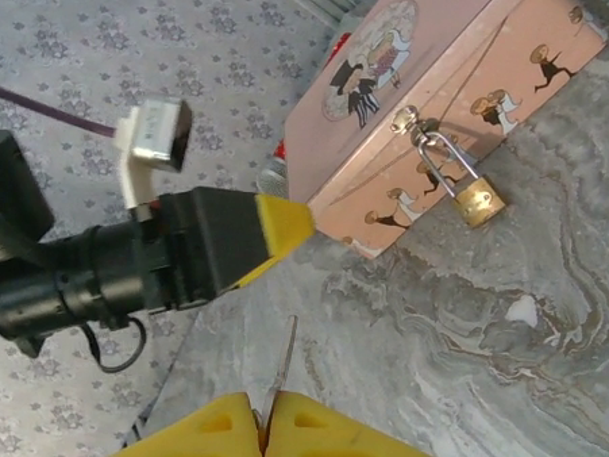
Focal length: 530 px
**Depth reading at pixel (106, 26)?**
roughly 0.737 m

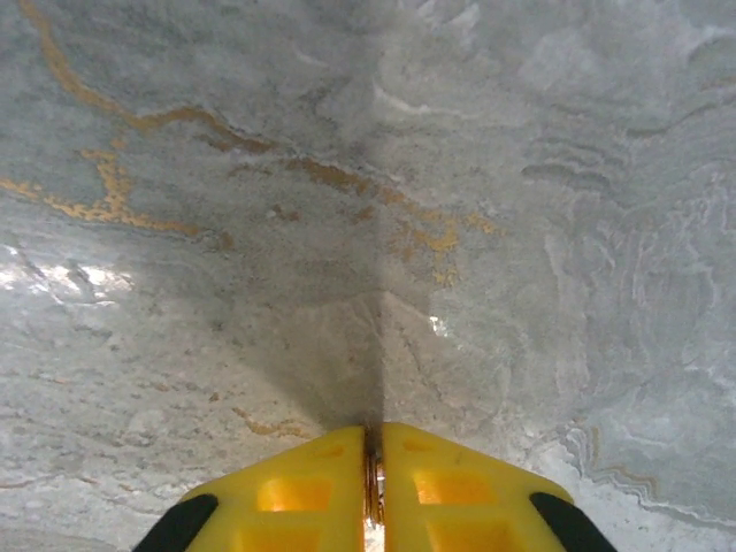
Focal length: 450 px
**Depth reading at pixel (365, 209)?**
roughly 0.072 m

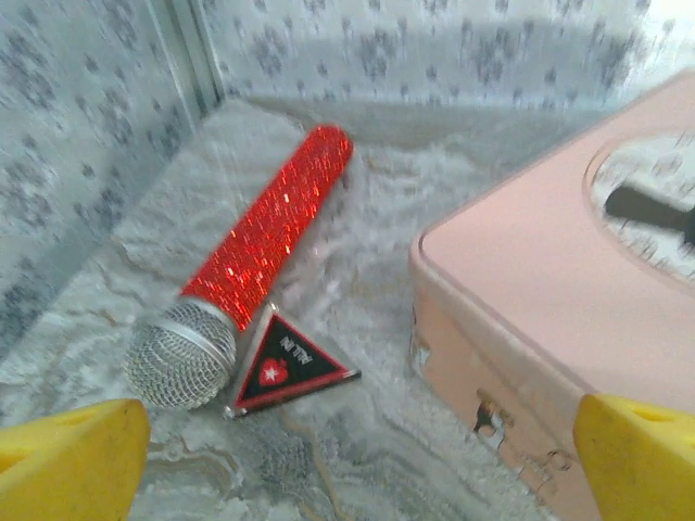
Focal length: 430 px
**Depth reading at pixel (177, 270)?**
roughly 0.286 m

